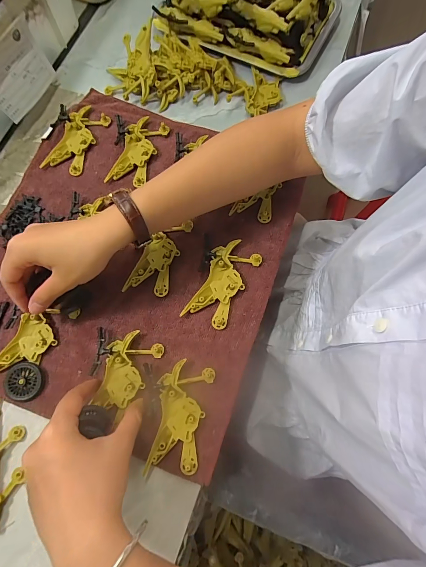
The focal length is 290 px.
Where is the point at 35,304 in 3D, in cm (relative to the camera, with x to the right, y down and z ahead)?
(-16.8, 2.0, 27.6)

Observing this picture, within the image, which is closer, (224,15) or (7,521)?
(7,521)

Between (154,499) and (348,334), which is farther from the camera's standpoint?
(154,499)

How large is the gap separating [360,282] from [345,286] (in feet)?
0.074

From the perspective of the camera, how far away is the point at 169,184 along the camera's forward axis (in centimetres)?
26.5

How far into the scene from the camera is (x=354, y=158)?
0.826ft

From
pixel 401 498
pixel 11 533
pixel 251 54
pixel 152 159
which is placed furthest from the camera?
pixel 251 54

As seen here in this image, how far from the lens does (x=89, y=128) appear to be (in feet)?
1.301

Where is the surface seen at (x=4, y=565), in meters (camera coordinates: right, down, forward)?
(-0.188, 0.255, 0.264)

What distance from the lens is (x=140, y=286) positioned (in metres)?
0.329

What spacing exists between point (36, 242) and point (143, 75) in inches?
11.38

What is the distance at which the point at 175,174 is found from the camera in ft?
0.881

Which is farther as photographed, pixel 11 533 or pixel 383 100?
pixel 11 533

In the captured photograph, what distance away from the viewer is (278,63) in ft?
1.316

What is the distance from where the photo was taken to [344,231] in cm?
48.3

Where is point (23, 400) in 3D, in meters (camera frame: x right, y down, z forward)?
(-0.191, 0.118, 0.294)

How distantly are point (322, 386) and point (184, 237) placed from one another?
0.221 meters

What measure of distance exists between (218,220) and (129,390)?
0.704 ft

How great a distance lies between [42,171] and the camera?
374 millimetres

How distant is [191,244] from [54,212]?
0.579 feet

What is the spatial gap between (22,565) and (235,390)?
9.68 inches

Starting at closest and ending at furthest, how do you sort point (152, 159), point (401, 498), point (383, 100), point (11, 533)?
point (401, 498), point (383, 100), point (11, 533), point (152, 159)

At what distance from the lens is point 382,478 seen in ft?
0.684
